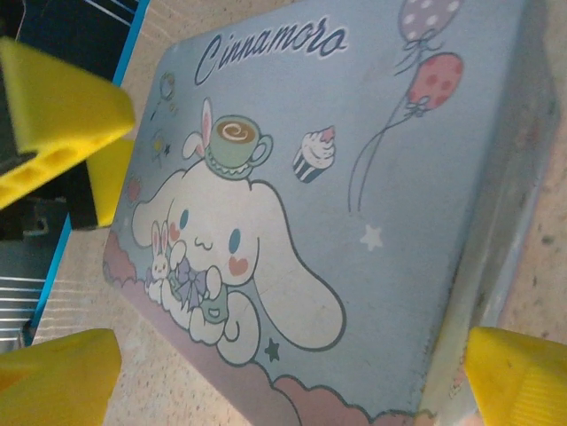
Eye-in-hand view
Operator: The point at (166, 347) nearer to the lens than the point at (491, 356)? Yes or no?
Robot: no
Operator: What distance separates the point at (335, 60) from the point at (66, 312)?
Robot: around 0.482 meters
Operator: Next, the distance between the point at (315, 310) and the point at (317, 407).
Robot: around 0.022 meters
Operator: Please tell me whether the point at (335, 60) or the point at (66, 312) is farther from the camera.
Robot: the point at (66, 312)
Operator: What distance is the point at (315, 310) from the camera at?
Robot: around 0.086 meters
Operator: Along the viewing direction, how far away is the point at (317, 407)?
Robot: around 0.081 meters
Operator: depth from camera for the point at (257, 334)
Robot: around 0.098 meters
